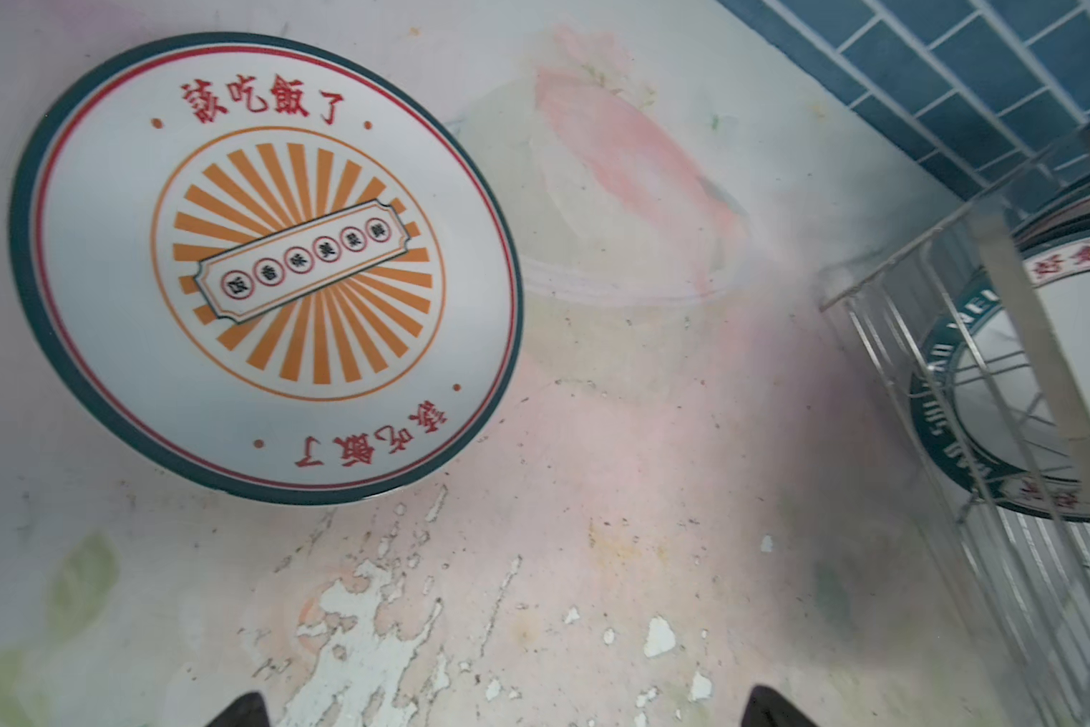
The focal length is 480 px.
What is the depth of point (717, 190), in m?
0.34
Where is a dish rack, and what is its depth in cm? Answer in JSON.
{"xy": [1058, 569], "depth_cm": 46.3}
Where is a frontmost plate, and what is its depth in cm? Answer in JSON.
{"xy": [251, 211], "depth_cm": 19.8}
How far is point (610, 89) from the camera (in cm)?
31.3
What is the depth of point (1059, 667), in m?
0.43
